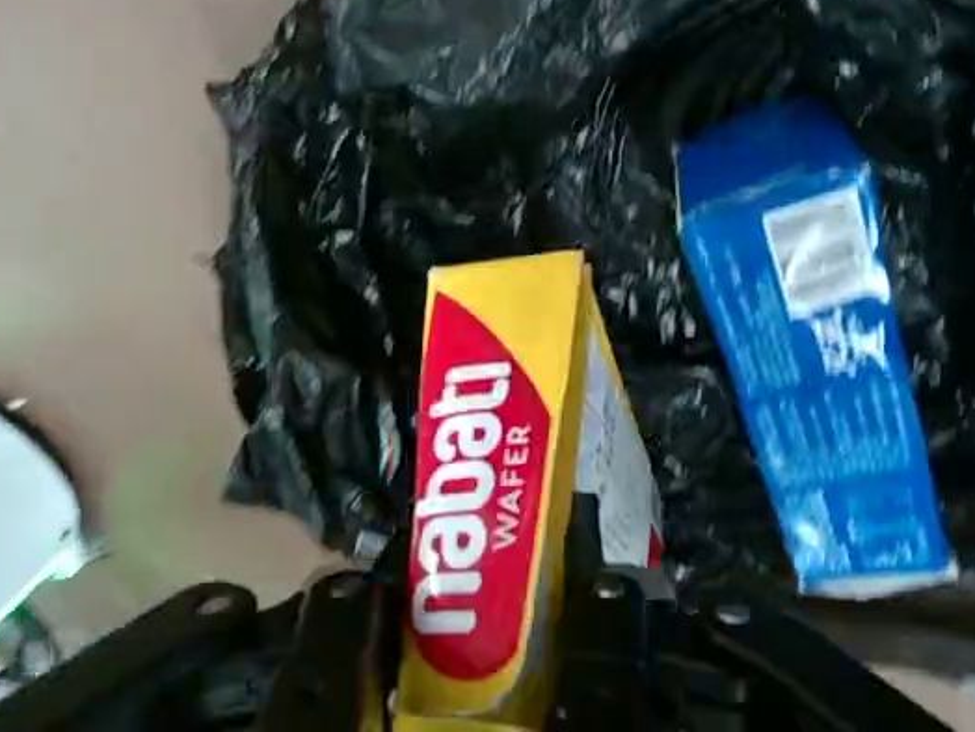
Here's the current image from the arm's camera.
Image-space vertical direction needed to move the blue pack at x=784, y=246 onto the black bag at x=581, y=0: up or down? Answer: up
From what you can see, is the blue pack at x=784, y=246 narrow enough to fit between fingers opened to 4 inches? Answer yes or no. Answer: Yes.
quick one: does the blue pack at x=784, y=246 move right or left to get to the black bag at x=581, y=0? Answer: left
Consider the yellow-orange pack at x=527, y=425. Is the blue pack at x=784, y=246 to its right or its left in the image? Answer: right
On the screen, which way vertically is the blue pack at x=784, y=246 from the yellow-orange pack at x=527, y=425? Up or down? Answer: up
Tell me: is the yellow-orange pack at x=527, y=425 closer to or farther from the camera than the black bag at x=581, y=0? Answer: closer
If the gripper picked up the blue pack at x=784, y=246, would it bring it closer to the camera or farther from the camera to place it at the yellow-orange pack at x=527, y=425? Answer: closer
